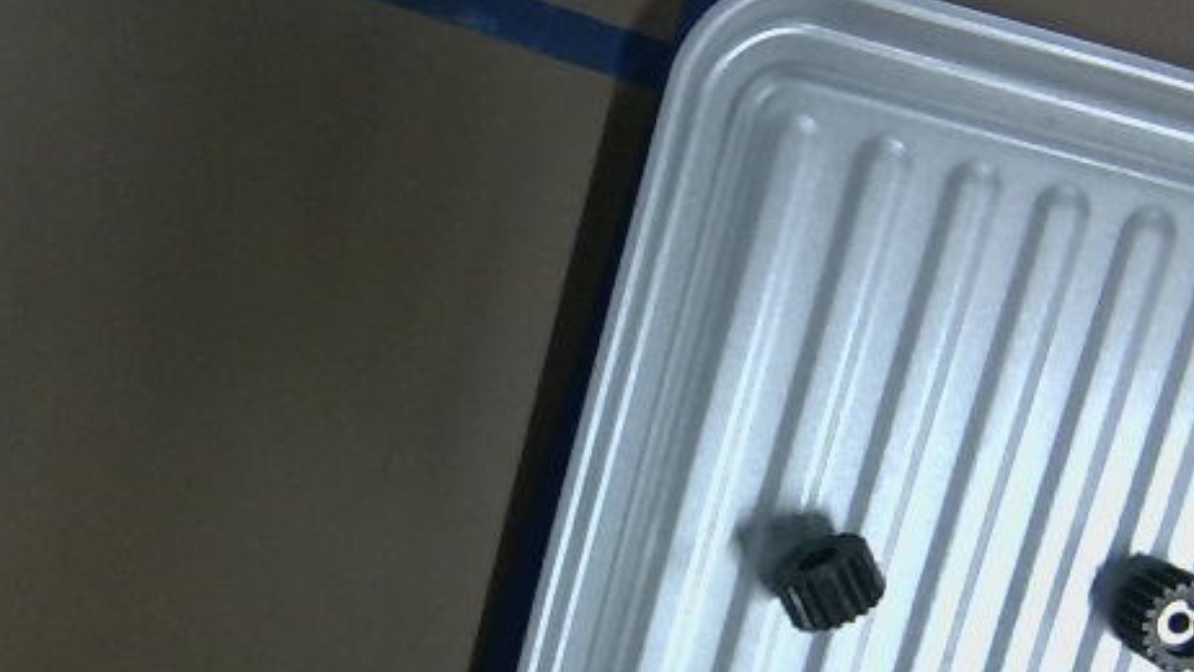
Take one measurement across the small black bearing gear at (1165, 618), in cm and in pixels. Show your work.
Actual size ≈ 2.0 cm
Edges: (1147, 655), (1189, 572)
Apparent size = √((1189 − 1147)² + (655 − 572)²) = 93 px
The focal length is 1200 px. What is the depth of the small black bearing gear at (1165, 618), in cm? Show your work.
Distance from the camera = focal length × actual size ÷ apparent size = 1200 × 2.0 ÷ 93 = 25.8 cm
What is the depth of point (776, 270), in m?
0.25
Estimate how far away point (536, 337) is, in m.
0.25
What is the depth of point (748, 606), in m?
0.26
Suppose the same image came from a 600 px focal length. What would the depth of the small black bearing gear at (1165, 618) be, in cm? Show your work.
Distance from the camera = focal length × actual size ÷ apparent size = 600 × 2.0 ÷ 93 = 12.9 cm
